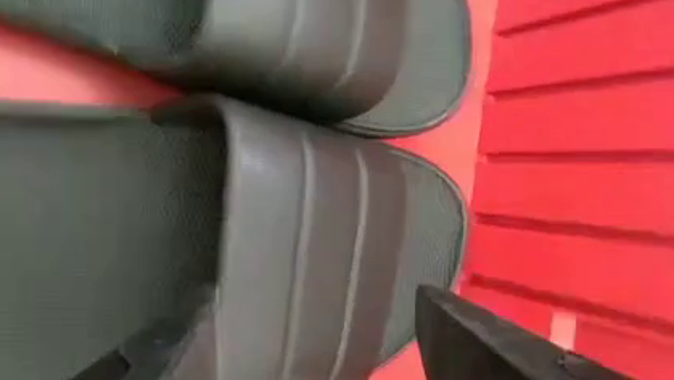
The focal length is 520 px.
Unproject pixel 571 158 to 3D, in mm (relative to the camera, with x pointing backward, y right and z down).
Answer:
(-242, 101, -13)

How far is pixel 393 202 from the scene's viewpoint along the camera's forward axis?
0.187 m

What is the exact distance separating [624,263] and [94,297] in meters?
0.200

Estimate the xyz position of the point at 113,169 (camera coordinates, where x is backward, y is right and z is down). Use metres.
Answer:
(-0.149, -0.067, -0.006)

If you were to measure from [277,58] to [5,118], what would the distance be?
0.254ft

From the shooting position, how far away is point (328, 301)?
16.8cm

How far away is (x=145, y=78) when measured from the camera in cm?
16.4

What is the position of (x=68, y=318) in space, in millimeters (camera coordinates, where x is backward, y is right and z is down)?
(-144, -79, 38)

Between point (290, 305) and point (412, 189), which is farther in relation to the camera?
point (412, 189)

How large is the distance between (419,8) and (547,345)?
0.169m

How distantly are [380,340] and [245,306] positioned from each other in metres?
0.068

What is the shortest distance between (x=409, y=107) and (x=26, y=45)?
141mm

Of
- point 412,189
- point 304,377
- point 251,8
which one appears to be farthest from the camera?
point 412,189

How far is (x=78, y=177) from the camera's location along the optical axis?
0.144 meters

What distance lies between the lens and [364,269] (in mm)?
179

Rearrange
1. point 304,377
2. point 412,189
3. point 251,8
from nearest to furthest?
point 251,8
point 304,377
point 412,189

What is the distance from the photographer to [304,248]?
157 mm

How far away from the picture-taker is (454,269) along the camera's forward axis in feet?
0.796

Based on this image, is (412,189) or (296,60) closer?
(296,60)

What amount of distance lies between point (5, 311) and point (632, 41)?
0.249 meters

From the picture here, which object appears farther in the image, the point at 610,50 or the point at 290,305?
the point at 610,50

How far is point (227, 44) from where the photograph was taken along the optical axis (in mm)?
134

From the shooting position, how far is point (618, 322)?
221 mm
